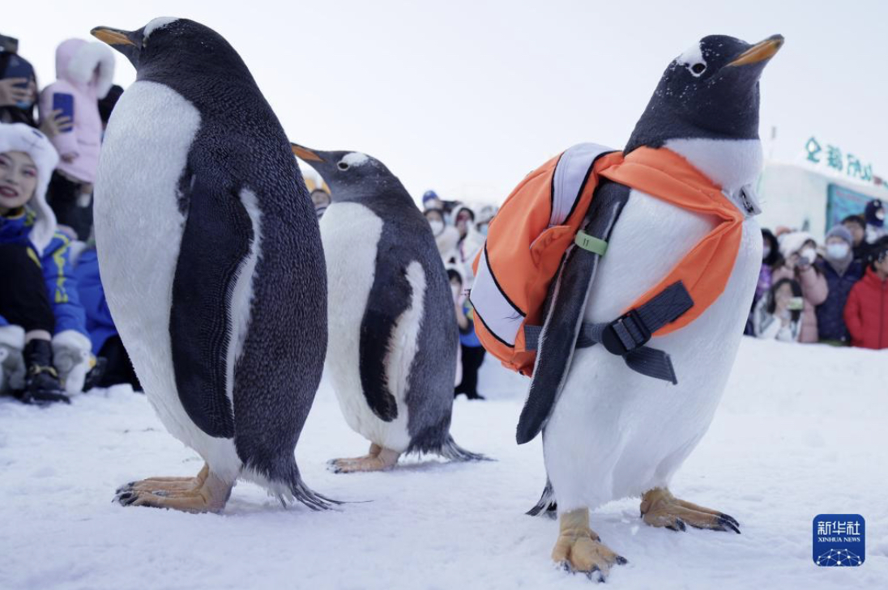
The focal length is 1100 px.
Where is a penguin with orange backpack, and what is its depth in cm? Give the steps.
Pixel: (629, 293)
Opposite edges: (567, 568), (701, 40)
Apparent size = sqrt((701 - 567)^2 + (568 - 40)^2) = 545 px
True size: about 67.1 cm
Depth = focal length * true size / apparent size = 1100 * 67.1 / 545 = 135.4 cm
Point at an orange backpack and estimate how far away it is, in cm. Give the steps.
Pixel: (557, 229)
Opposite edges: (472, 285), (725, 197)
Apparent size = sqrt((725 - 472)^2 + (285 - 197)^2) = 268 px
True size: about 33.9 cm
Depth = focal length * true size / apparent size = 1100 * 33.9 / 268 = 139.1 cm
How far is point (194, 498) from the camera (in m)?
1.42
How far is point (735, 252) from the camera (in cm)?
132.2
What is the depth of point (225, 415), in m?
1.38
